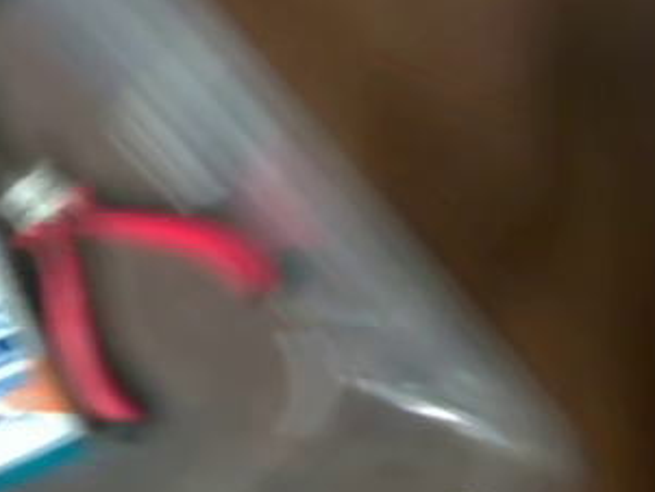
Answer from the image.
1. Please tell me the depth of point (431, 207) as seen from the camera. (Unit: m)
0.280
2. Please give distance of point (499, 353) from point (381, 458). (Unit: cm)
6.1
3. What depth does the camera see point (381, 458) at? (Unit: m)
0.272
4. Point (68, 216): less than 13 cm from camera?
nope
